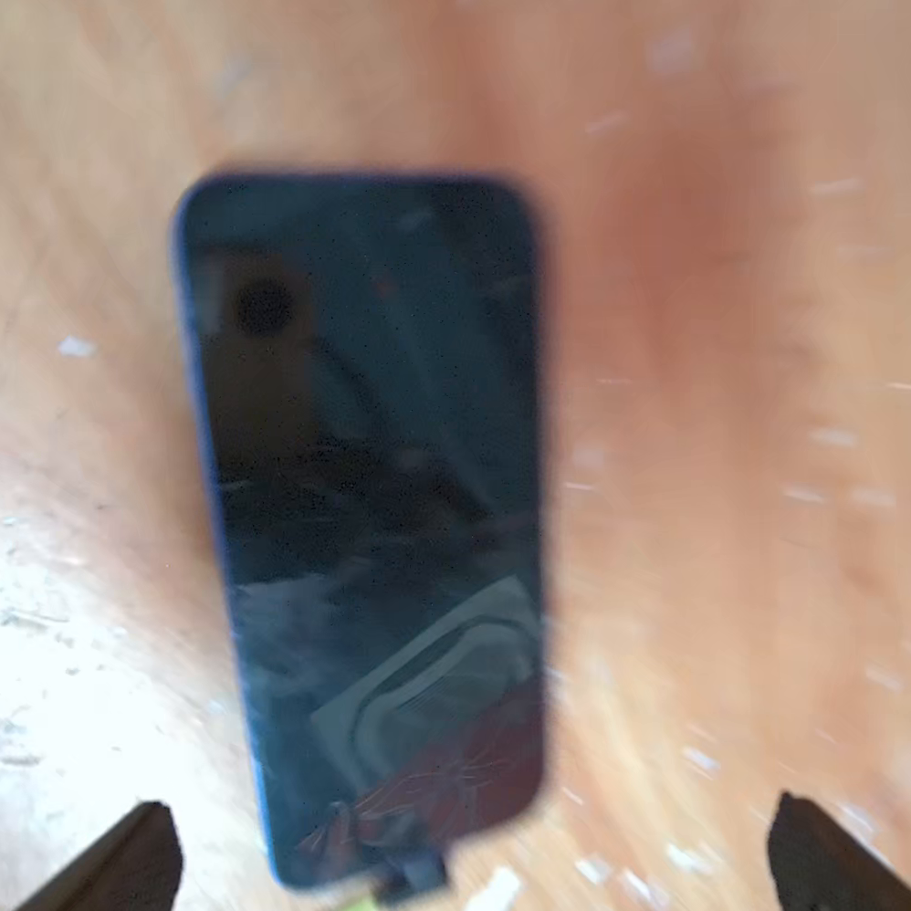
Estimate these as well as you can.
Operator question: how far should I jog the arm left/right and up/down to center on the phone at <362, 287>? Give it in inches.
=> left: 0.8 in, up: 2.6 in
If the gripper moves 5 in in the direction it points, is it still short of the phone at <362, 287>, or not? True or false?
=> false
